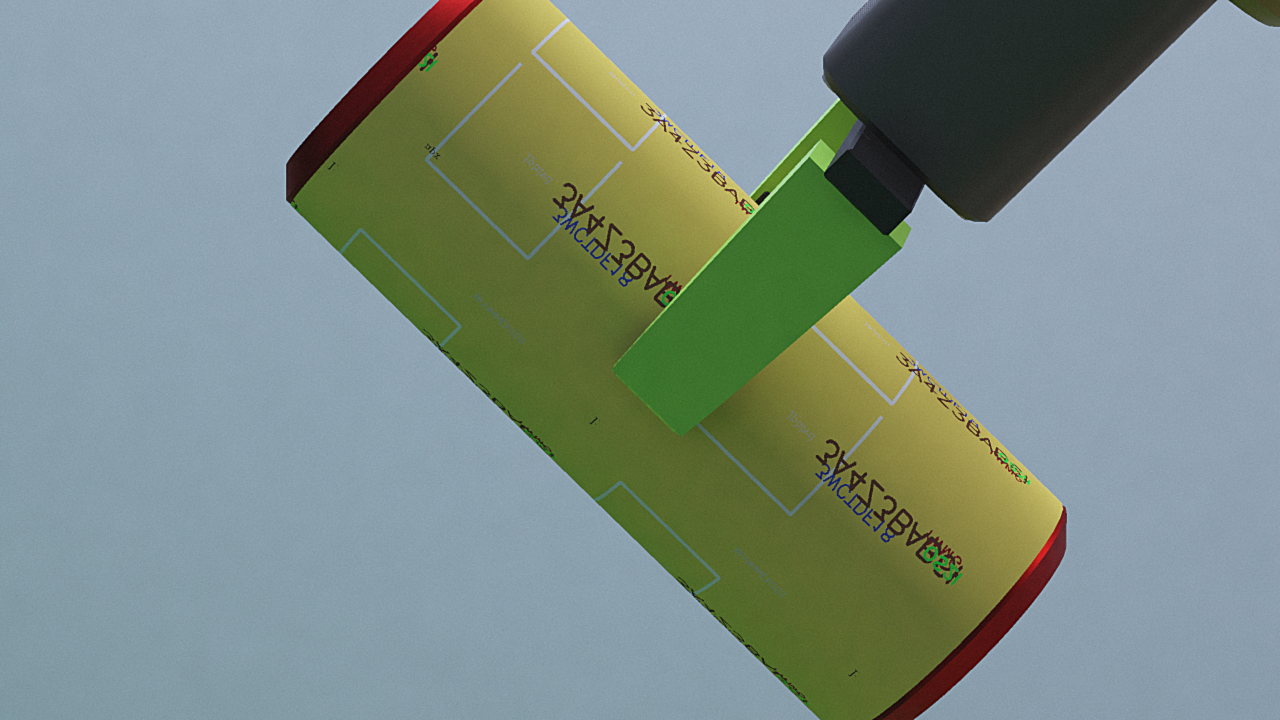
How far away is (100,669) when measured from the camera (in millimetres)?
3794

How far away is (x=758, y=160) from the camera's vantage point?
367.9 centimetres

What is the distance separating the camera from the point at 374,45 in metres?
3.73

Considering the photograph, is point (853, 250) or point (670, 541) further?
point (670, 541)

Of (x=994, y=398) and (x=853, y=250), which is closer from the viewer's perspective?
(x=853, y=250)

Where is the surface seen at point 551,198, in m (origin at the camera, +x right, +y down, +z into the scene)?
(-0.014, -0.025, 0.573)

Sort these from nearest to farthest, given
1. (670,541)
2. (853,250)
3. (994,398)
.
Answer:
1. (853,250)
2. (670,541)
3. (994,398)

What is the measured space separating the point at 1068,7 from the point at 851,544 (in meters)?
0.09

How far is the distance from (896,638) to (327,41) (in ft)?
10.48

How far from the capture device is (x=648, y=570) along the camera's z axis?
3.71 m

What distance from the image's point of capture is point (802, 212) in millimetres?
550

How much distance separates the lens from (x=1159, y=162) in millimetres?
3627

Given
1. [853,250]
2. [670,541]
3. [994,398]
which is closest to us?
[853,250]

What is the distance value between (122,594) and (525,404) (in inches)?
127.95

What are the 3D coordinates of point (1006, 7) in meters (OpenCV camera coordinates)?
(0.055, -0.053, 0.549)

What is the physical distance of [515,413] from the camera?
592mm

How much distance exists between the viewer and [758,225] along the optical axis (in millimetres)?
552

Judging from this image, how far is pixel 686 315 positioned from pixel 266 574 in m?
3.24

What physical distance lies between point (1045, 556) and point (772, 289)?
68 millimetres

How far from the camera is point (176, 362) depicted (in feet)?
12.36

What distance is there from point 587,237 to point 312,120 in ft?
10.46

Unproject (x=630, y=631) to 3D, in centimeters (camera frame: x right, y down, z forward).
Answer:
(-1.0, 27.4, 371.9)

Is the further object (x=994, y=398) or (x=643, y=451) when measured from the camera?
(x=994, y=398)
